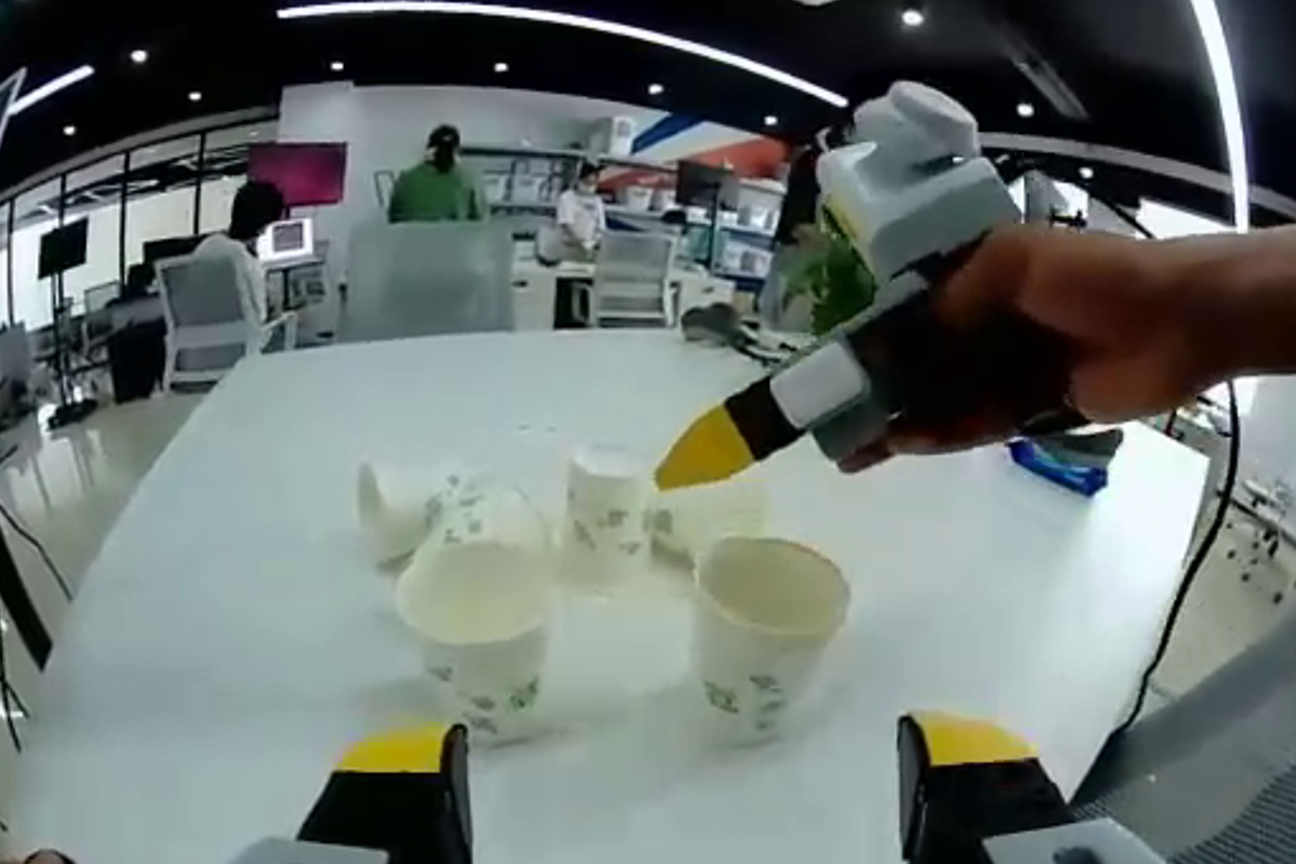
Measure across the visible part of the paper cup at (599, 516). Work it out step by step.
Real size ≈ 5.4 cm
Endpoints: (568, 515), (646, 518)
Apparent size = √((646 − 568)² + (518 − 515)²) = 78 px
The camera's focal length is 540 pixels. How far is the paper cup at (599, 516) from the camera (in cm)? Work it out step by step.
Depth = focal length × real size ÷ apparent size = 540 × 5.4 ÷ 78 = 37.4 cm
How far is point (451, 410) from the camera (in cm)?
65.0
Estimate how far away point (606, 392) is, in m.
0.78
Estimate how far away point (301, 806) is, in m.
0.17
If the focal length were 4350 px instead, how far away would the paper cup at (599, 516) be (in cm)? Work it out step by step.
Depth = focal length × real size ÷ apparent size = 4350 × 5.4 ÷ 78 = 301.2 cm
